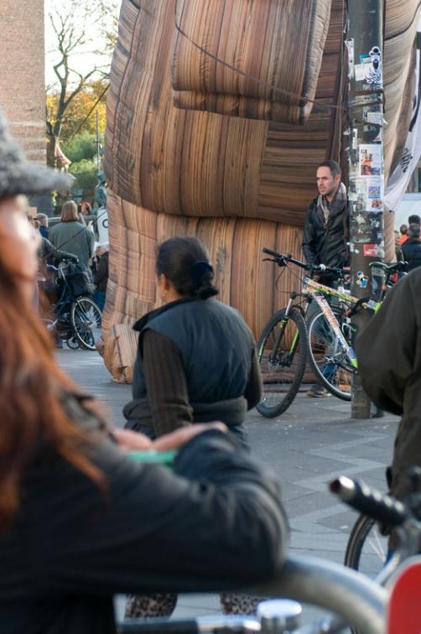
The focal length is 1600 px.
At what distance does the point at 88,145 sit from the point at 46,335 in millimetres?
72989

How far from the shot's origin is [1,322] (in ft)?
5.93

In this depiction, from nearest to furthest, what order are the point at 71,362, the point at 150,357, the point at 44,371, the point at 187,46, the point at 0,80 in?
the point at 44,371
the point at 150,357
the point at 187,46
the point at 71,362
the point at 0,80

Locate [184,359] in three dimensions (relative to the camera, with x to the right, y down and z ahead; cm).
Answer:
(-9, 15, 559)

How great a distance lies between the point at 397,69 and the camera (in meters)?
11.9

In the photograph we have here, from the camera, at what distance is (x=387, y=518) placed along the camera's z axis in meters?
2.25

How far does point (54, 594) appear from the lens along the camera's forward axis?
190cm

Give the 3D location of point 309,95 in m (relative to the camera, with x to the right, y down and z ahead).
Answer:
(0.66, -1.47, 10.56)

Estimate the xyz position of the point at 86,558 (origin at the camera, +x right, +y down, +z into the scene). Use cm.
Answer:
(-14, 28, 187)

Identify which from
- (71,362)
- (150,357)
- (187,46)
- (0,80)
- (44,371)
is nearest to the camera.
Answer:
(44,371)

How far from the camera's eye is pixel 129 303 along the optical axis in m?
12.8

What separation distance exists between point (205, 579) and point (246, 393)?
12.8 feet

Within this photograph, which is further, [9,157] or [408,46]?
[408,46]

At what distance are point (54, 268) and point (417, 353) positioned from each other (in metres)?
14.2

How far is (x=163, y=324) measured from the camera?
558 cm

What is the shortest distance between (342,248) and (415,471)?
383 inches

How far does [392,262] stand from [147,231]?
195 cm

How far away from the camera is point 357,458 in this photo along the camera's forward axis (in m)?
9.88

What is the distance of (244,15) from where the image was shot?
34.1ft

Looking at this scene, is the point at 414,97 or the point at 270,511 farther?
the point at 414,97

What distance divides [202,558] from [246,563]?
5cm

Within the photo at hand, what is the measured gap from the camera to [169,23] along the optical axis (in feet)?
38.3

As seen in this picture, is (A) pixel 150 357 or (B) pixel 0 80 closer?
(A) pixel 150 357
